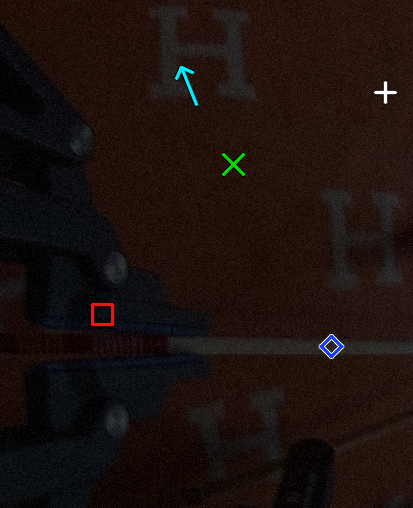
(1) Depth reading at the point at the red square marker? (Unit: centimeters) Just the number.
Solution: 8.4
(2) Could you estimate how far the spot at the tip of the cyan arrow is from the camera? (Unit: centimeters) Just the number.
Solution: 16.7
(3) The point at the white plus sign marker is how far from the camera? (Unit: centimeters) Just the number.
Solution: 19.2
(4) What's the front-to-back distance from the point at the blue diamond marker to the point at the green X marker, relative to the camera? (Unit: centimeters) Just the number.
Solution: 3.7
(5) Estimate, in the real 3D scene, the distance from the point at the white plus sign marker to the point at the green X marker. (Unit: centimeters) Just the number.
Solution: 9.3
